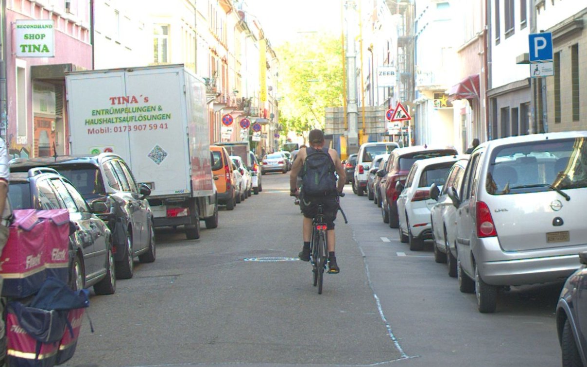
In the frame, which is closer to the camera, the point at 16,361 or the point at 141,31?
the point at 16,361

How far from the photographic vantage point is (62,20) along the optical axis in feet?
118

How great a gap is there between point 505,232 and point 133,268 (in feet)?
23.3

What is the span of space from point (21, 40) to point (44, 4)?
10.8 ft

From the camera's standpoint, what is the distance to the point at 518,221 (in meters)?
15.5

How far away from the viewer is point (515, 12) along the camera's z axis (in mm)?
47636

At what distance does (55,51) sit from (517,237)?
860 inches

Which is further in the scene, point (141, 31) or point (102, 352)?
point (141, 31)

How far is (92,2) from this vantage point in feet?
152

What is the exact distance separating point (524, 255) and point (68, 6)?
89.9 ft

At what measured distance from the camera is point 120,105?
30230 millimetres

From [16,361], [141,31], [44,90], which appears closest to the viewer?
[16,361]

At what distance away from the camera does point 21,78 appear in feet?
114

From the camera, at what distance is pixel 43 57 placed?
35.9 metres

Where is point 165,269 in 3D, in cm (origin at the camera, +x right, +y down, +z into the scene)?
(-175, 116, 2295)

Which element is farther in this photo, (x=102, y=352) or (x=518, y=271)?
(x=518, y=271)

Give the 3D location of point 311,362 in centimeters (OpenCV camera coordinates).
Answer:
(13, 131, 1227)

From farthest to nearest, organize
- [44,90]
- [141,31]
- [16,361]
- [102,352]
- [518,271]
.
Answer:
[141,31], [44,90], [518,271], [102,352], [16,361]

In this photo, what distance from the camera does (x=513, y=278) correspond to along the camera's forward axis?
611 inches

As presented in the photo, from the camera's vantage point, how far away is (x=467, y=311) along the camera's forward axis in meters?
16.3

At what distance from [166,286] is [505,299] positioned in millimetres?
5607

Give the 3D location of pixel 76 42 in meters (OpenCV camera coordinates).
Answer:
(-5.50, -3.55, 42.46)

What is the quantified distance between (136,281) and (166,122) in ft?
30.0
